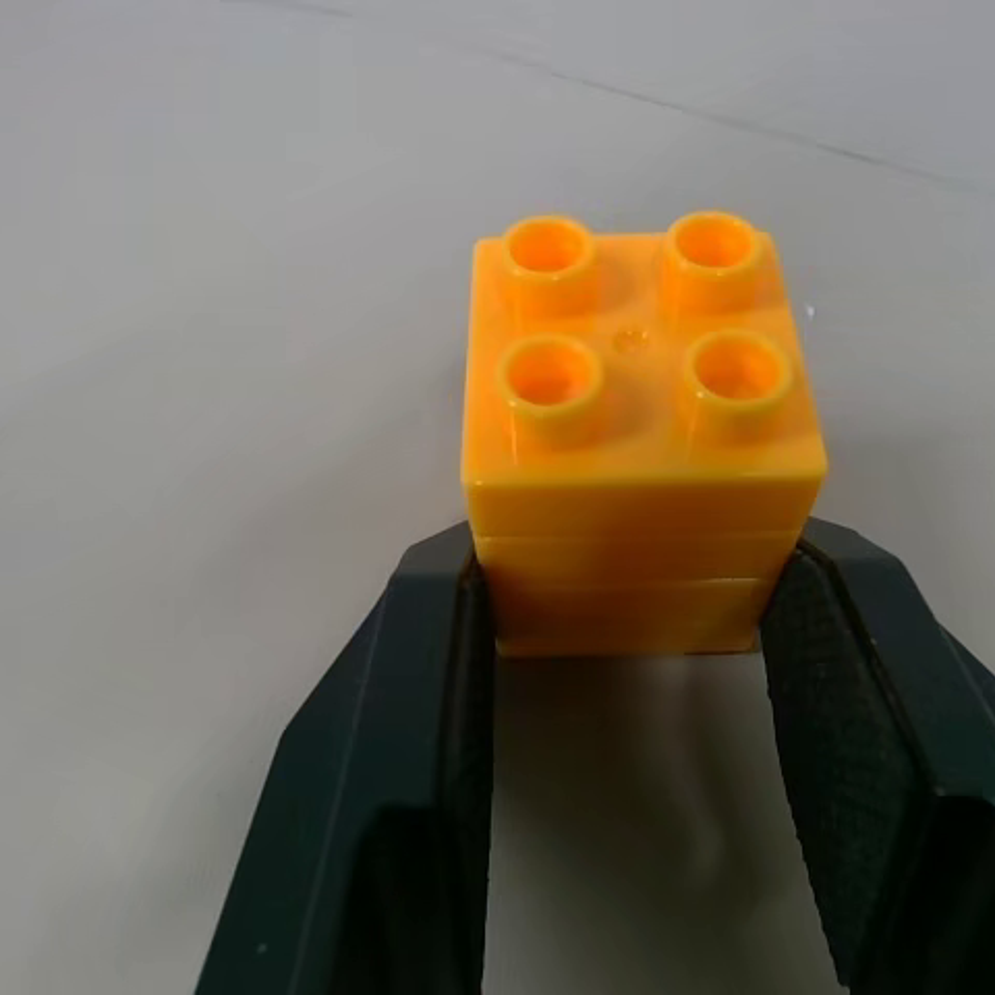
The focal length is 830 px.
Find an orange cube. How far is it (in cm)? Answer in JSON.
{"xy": [639, 434], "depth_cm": 7.2}
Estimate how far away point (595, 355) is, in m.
0.072
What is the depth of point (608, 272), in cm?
8.5
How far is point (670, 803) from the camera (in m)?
0.088
